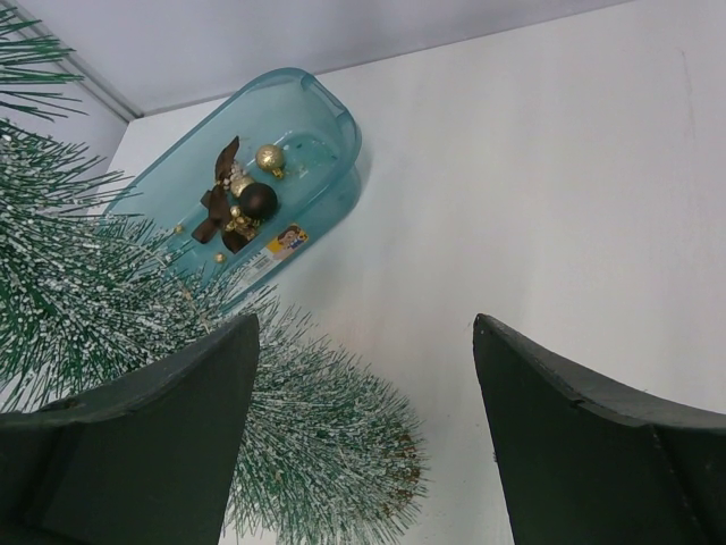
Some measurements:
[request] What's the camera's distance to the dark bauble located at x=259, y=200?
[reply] Around 54.4 cm.
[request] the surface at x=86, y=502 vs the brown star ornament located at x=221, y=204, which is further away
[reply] The brown star ornament located at x=221, y=204 sits farther back.
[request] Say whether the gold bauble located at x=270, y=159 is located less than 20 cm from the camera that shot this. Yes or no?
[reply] No.
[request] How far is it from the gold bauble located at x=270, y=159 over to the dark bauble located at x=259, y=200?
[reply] Roughly 7.3 cm in a straight line.
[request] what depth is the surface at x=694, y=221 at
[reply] I'd say 36.6 cm.
